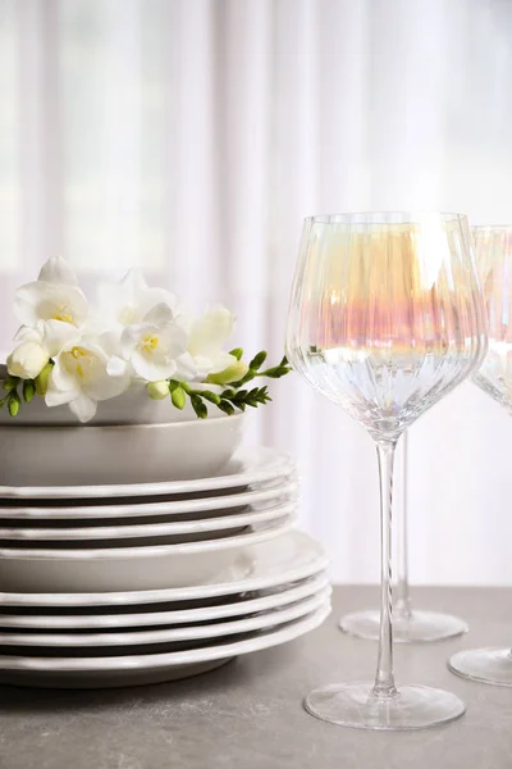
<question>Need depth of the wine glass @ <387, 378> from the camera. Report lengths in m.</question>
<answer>0.781 m</answer>
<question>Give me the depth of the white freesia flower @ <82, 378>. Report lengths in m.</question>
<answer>0.776 m</answer>
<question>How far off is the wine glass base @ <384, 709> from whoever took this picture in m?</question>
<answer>0.783 m</answer>
